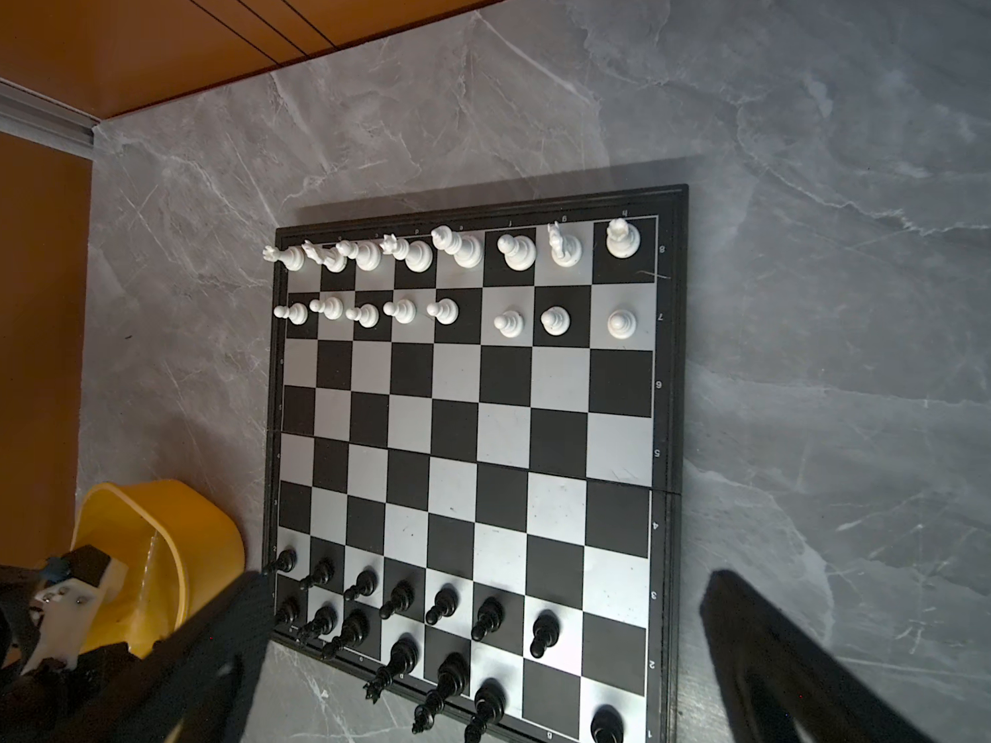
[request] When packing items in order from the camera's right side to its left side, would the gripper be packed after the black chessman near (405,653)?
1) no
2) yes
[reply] 1)
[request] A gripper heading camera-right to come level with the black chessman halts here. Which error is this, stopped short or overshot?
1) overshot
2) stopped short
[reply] 1)
